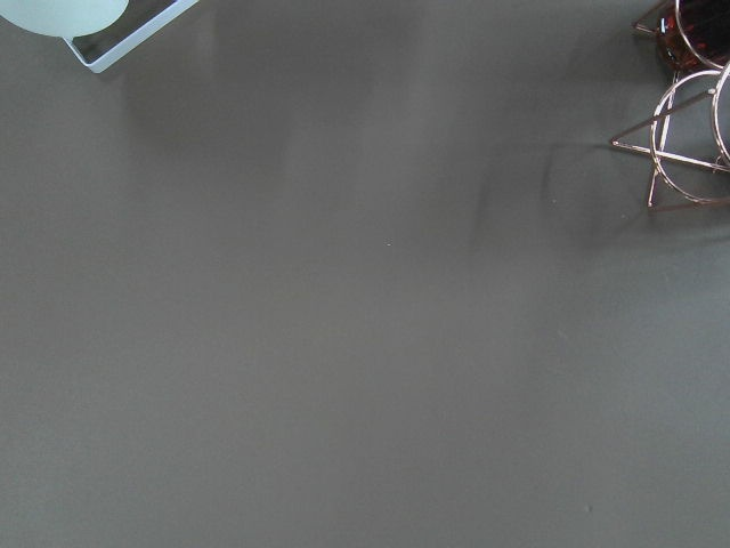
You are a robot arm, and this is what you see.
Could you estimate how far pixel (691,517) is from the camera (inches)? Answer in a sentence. Pixel (691,517) sits 16.3 in from the camera.
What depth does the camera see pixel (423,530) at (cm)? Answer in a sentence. The distance from the camera to pixel (423,530) is 39.9 cm.
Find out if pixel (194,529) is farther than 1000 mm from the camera No.
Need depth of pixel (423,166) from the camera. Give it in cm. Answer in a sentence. The depth of pixel (423,166) is 39.2 cm.
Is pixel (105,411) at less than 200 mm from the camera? No.
